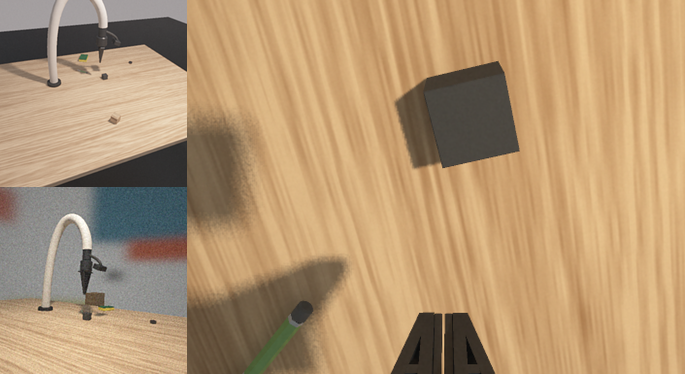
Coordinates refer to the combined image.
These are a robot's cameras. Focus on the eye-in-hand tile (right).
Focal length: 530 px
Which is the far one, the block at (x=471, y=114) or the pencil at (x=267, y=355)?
It's the pencil.
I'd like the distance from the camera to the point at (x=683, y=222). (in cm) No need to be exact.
Estimated at 26 cm.
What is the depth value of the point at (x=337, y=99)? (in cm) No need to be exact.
Somewhere near 24 cm.
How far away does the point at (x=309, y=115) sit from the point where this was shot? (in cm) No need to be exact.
25 cm, roughly.
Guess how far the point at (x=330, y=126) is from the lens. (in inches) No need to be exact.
10 in from the camera.
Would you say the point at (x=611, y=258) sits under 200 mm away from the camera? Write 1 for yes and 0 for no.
0
